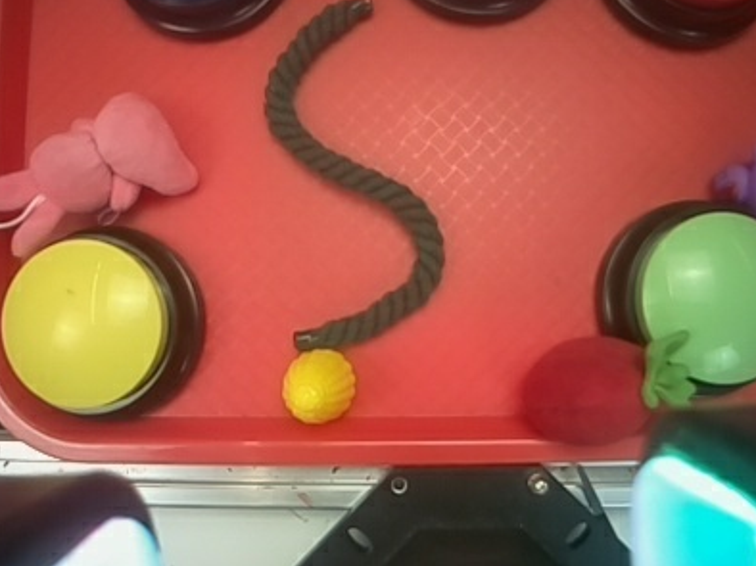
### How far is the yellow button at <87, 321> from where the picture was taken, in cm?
It's roughly 24.5 cm from the lens.

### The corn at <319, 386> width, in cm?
The corn at <319, 386>: about 3.1 cm.

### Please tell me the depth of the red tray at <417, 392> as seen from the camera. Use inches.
That's 11.1 in.

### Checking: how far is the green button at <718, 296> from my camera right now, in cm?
Around 25.3 cm.

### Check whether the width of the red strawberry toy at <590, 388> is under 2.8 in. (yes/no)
yes

